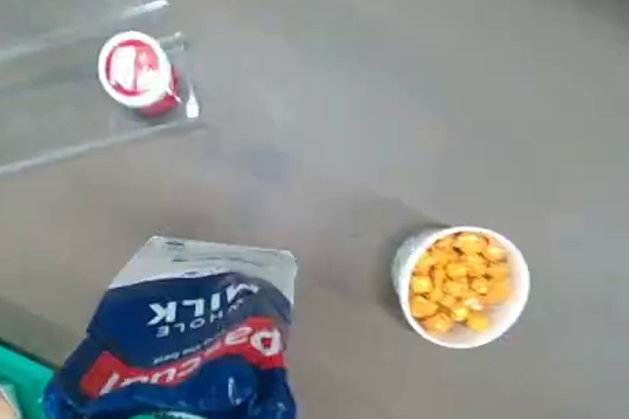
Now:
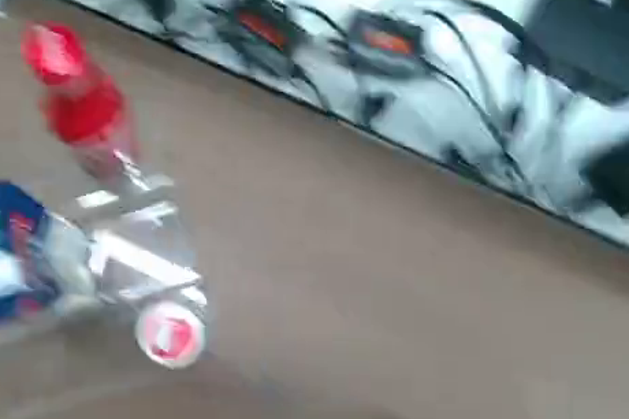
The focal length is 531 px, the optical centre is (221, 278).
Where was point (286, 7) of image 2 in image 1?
out of view
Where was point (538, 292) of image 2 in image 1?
[593, 67]
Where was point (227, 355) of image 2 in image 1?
[212, 121]
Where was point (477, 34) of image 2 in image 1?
out of view
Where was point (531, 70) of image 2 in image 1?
out of view
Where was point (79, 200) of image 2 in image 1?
out of view
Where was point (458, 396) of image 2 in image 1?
[471, 186]
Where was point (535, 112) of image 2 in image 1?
out of view
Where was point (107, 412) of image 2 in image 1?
[81, 176]
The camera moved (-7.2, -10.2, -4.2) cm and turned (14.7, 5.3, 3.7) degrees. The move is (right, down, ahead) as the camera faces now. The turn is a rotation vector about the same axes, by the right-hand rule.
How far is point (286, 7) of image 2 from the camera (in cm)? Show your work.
Match in image 1: out of view, so can't triangulate
Depth ≈ 58.8 cm
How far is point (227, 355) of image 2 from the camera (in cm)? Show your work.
Match in image 1: (212, 121)
Lens distortion: small
Without the rotation = (212, 121) rotated by (-14.7, -5.3, -3.7) degrees = (158, 263)
Disparity in y = 263 - 355 = -92 px
Pixels from centre = 263 - 278 = -15 px
Depth = (focal length × move down - pixels from centre × move ahead) / disparity = (531 × (-10.2) - (-15) × (-4.2)) / (-92) = (-5416.2 - 63) / (-92) = -5479.2 / (-92) = 59.6 cm
